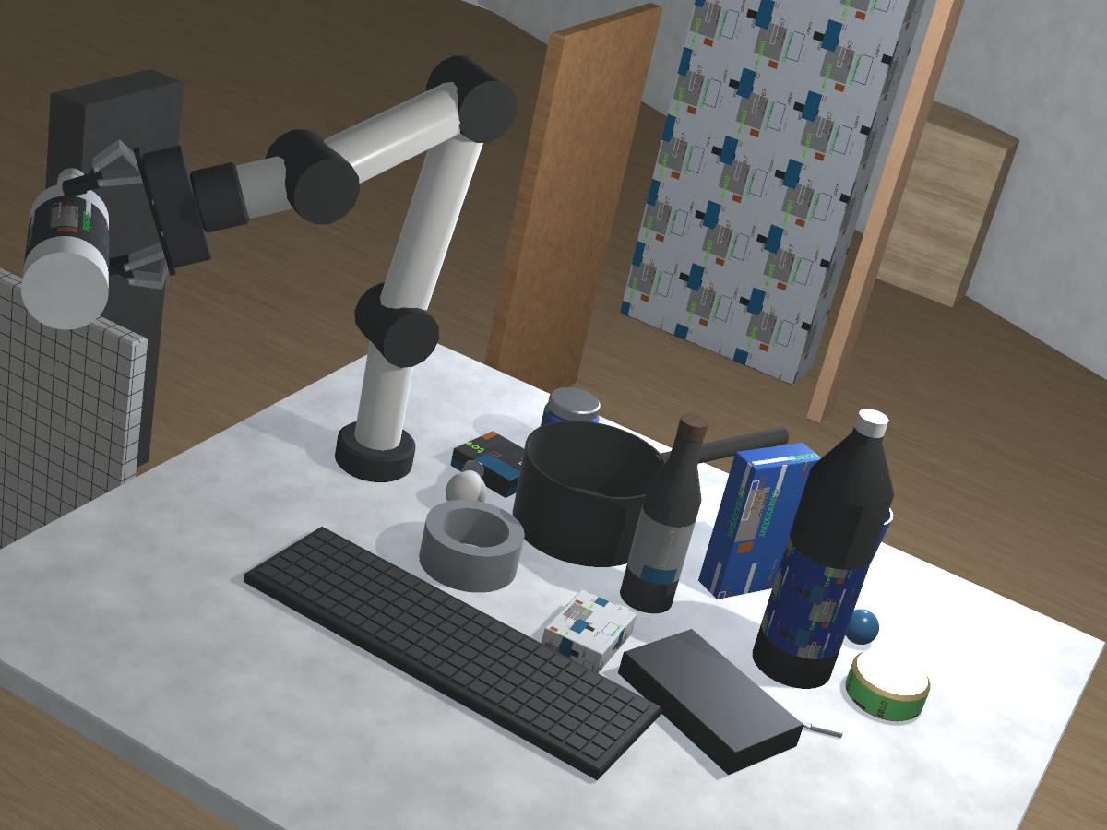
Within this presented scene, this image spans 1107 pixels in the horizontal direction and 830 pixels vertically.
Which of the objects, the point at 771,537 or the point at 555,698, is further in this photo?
the point at 771,537

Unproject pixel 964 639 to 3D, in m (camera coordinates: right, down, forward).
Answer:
(0.473, 0.258, 1.893)

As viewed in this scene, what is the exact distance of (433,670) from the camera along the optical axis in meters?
1.63

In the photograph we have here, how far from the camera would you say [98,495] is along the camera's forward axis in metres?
2.51

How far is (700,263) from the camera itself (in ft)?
14.06

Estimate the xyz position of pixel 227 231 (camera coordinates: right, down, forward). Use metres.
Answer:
(-0.876, -0.494, 4.421)

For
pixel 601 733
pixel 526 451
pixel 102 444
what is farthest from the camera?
pixel 102 444

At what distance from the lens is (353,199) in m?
1.65

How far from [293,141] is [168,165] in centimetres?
12.7

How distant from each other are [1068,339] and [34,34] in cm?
345.8

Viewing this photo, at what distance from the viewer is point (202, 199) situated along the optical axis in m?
1.61

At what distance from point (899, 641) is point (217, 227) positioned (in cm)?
88.1

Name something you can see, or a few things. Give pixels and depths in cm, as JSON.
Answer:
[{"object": "can", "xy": [887, 685], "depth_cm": 172.3}, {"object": "pot", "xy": [602, 472], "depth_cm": 199.6}]

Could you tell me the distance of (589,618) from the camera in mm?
1735

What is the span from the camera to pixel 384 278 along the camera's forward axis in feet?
14.30

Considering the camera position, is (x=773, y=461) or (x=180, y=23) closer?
(x=773, y=461)

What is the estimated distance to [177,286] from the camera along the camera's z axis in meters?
4.08

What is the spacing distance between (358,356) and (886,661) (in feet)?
7.78
